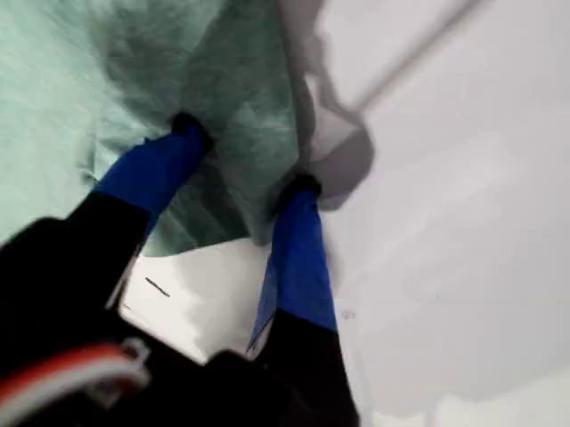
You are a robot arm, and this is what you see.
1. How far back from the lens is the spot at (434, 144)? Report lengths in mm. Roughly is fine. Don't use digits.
One hundred forty-one millimetres
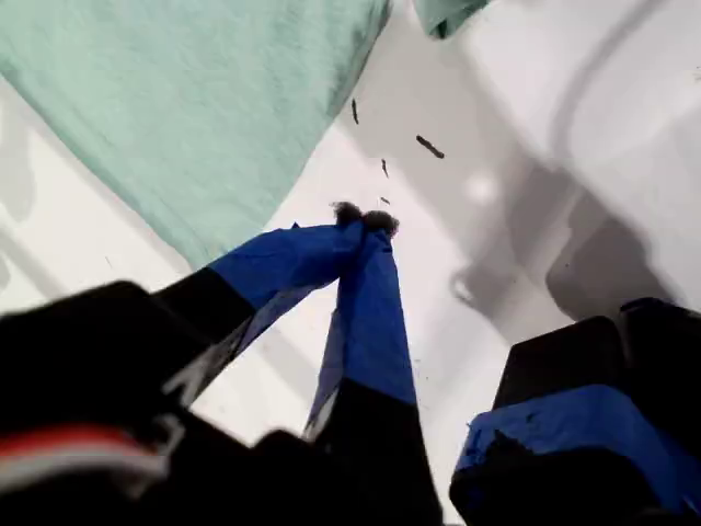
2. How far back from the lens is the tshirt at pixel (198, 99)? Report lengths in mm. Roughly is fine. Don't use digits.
Two hundred seventy-six millimetres
